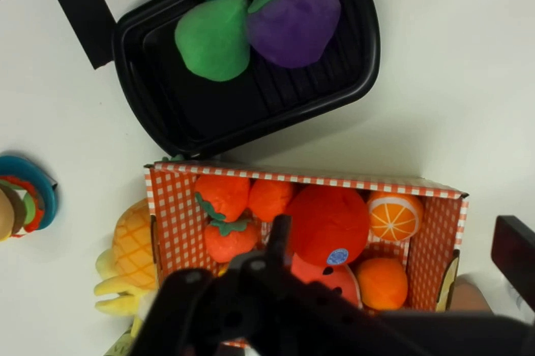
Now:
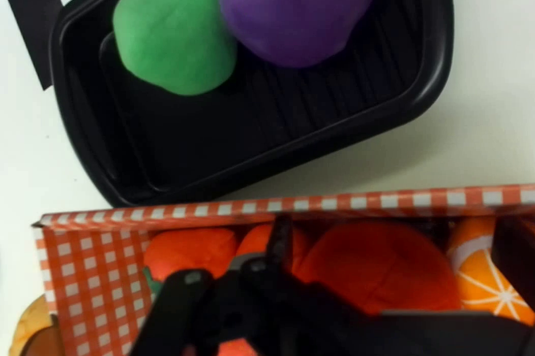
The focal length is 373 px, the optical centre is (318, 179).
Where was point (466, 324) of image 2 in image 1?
on the gripper
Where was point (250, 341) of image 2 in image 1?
on the gripper
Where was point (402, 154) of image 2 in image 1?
[352, 115]
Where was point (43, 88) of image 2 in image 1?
[94, 67]
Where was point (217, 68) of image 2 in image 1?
[240, 66]
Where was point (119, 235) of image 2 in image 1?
[182, 173]
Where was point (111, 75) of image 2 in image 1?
[152, 61]
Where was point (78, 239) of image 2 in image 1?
[164, 175]
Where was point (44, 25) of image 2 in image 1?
[92, 21]
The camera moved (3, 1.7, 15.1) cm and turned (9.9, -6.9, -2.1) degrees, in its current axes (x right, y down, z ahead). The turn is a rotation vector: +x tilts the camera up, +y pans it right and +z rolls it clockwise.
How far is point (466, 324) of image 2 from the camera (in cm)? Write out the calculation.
In image 1: it moves with the camera, so can't triangulate
Depth by eye ~ 9.1 cm
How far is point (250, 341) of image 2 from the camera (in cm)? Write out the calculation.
In image 1: it moves with the camera, so can't triangulate
Depth by eye ~ 11.5 cm
